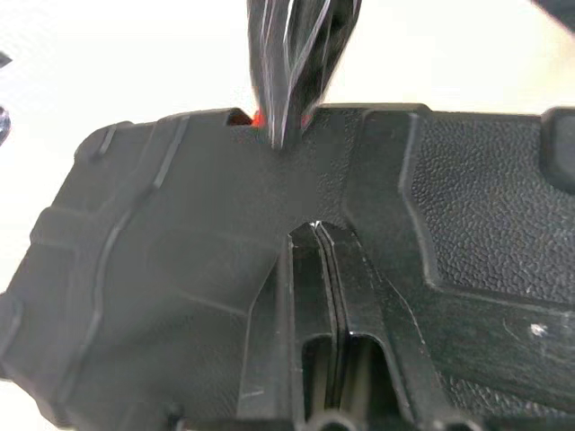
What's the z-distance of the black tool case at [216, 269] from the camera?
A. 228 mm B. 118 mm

B

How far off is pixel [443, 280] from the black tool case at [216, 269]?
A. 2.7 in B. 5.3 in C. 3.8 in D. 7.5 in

A

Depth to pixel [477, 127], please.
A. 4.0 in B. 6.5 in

A

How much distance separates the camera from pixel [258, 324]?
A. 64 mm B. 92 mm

A

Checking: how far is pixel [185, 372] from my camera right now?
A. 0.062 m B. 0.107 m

B

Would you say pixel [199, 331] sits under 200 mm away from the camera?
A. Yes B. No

A

